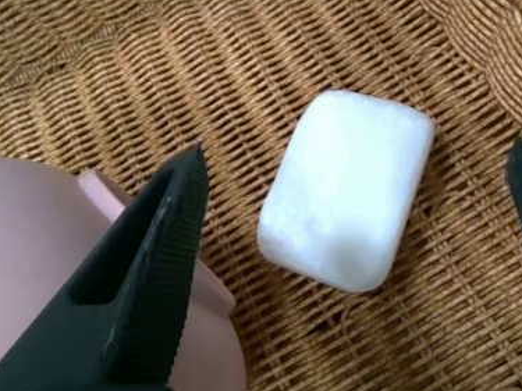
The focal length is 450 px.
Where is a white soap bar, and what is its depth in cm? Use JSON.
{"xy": [347, 180], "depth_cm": 18.5}
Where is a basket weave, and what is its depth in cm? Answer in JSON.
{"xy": [132, 43], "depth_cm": 26.7}
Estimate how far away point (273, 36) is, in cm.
25.4
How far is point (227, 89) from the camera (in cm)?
24.8
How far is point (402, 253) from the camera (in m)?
0.205
